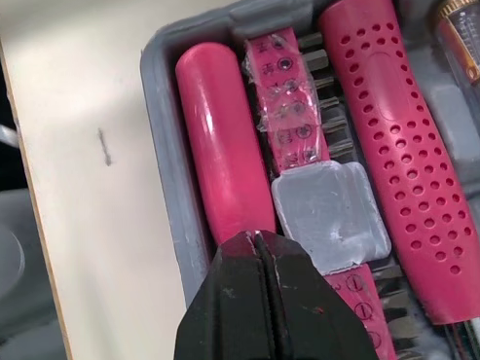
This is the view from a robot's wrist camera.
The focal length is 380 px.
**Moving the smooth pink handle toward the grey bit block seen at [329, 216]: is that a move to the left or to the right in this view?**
right

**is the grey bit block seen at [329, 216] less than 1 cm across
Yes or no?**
No

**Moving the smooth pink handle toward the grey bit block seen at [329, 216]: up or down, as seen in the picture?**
down

